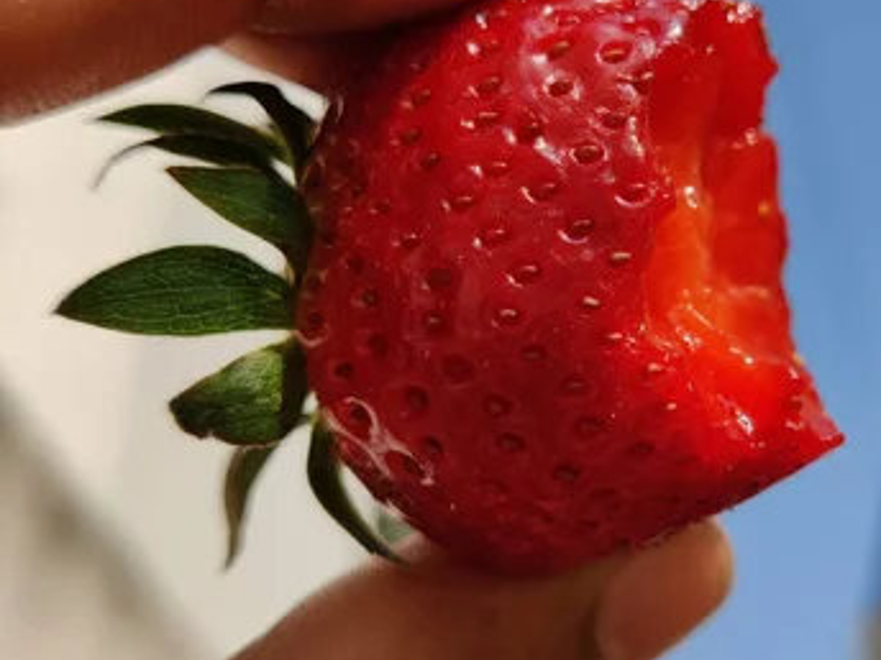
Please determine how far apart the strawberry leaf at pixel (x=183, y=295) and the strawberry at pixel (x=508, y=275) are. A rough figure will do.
roughly 2 cm
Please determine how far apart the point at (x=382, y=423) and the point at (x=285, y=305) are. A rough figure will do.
roughly 1 cm
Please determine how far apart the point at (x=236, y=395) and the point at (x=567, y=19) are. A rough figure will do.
roughly 3 cm
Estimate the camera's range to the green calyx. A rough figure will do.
roughly 13 cm
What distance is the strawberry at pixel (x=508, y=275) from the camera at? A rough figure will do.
roughly 13 cm
